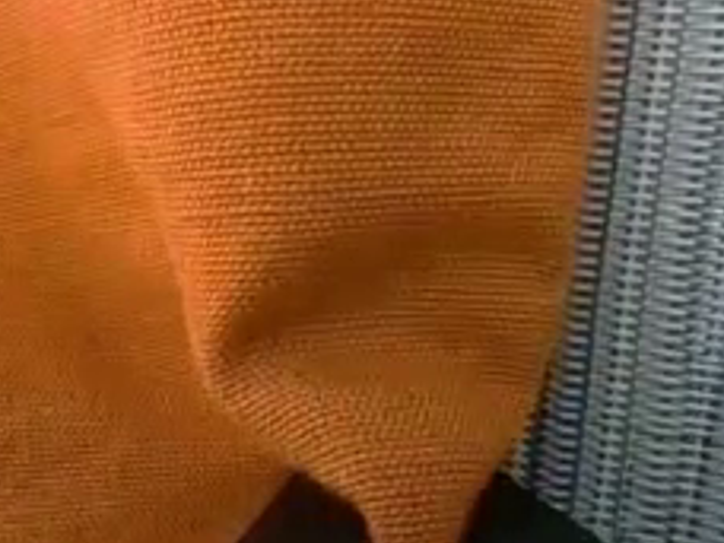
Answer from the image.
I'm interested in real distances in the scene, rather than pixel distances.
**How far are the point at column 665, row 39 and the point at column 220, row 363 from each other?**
The point at column 665, row 39 and the point at column 220, row 363 are 47 mm apart.

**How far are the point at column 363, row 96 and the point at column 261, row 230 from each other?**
The point at column 363, row 96 and the point at column 261, row 230 are 13 mm apart.

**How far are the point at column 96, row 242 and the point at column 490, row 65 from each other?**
The point at column 96, row 242 and the point at column 490, row 65 are 47 mm apart.

